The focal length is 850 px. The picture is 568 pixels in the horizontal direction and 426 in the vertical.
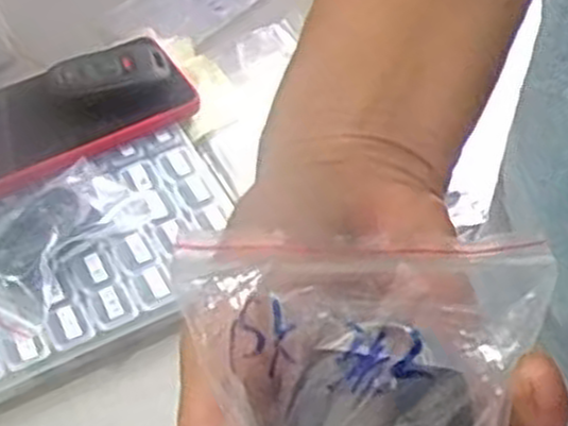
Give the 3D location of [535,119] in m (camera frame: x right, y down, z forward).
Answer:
(0.060, -0.022, 0.202)

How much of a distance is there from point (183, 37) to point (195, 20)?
2.2 cm

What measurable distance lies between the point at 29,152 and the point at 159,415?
16.9 centimetres

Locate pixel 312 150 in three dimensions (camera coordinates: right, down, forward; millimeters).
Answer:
(7, -16, 213)

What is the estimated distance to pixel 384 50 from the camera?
0.221 metres

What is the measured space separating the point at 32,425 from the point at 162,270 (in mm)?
101

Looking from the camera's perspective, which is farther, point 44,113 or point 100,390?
point 44,113

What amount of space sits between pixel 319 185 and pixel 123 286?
0.271m

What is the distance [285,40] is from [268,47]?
0.013 metres

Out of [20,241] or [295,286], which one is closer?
[295,286]

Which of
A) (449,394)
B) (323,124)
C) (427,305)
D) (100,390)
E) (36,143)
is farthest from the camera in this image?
(36,143)

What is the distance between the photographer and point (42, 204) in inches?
18.13

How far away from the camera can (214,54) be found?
57.0 centimetres

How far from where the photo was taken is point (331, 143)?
214 millimetres

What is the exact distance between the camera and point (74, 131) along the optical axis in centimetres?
50.0

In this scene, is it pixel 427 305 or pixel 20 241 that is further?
pixel 20 241

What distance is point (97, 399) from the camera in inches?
17.30

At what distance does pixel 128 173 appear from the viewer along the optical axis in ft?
1.659

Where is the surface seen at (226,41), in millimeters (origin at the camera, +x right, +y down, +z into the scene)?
(-39, -116, 579)

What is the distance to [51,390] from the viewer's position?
440 mm

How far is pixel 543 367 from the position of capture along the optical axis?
0.519 feet

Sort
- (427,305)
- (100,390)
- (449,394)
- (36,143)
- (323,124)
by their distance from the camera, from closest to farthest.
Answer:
(449,394), (427,305), (323,124), (100,390), (36,143)
